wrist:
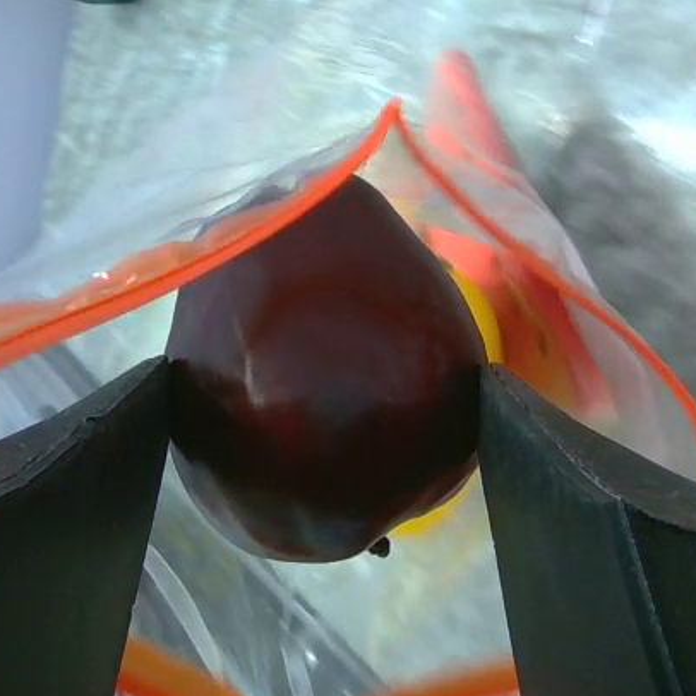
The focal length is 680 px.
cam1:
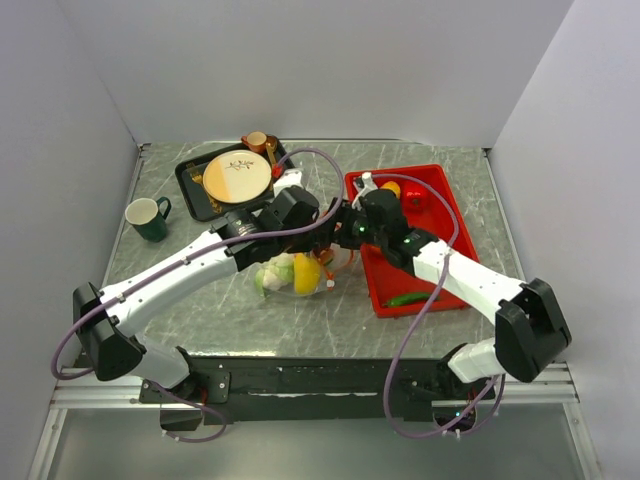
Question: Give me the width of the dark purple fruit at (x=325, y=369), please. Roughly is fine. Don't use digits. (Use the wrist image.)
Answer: Seven centimetres

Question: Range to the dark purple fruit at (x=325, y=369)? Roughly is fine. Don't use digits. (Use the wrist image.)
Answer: Thirteen centimetres

